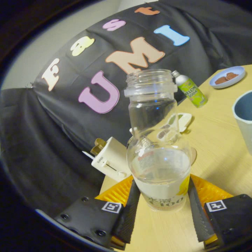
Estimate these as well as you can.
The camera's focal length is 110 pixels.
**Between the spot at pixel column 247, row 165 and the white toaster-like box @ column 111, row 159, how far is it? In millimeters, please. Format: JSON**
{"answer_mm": 408}

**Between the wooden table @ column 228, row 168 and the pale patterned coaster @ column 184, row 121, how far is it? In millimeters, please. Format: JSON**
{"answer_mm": 286}

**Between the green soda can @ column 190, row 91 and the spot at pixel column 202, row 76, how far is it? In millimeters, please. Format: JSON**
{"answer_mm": 465}

